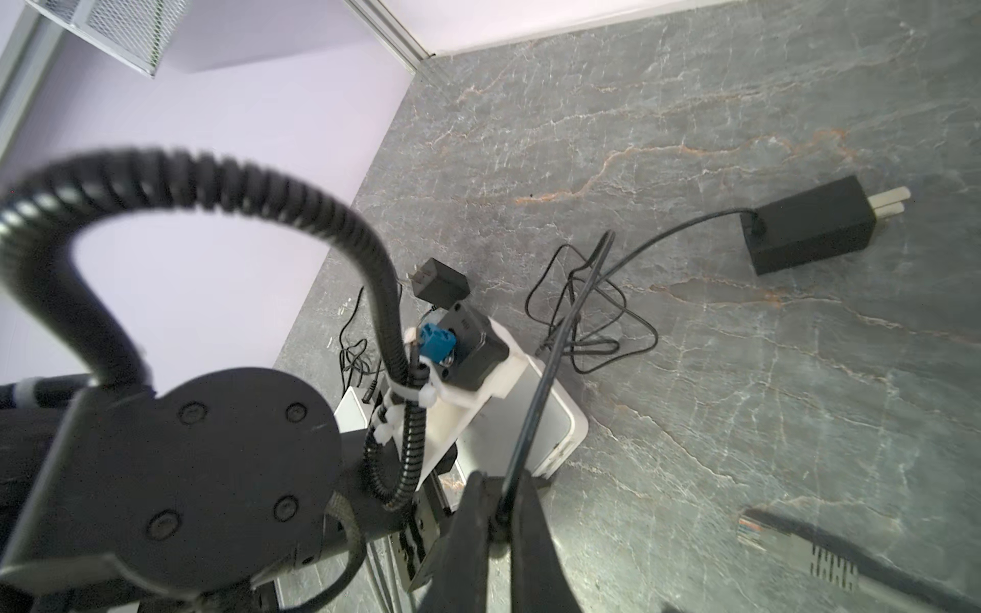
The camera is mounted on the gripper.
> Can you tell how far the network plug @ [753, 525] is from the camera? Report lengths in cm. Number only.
17.4
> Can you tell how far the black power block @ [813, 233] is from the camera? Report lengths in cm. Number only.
17.8
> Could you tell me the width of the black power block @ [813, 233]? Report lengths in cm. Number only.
3.7
